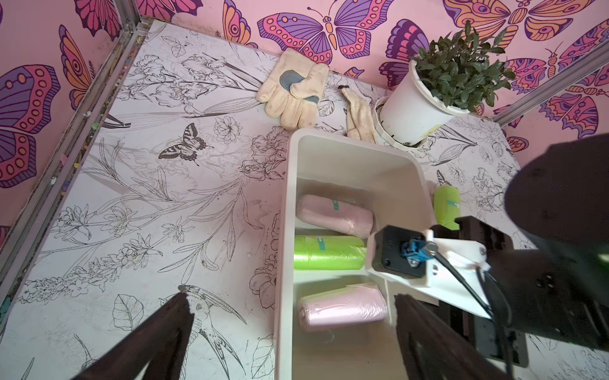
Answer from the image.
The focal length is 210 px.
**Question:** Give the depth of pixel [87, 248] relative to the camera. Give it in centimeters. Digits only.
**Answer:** 29.0

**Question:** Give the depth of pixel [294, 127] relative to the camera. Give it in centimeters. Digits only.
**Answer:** 46.2

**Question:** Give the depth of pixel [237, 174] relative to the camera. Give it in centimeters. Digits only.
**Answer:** 39.3

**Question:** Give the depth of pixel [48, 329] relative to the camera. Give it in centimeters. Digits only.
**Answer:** 25.1

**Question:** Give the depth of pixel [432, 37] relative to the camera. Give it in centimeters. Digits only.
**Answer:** 53.1

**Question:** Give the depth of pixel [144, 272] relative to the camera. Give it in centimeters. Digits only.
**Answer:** 29.7

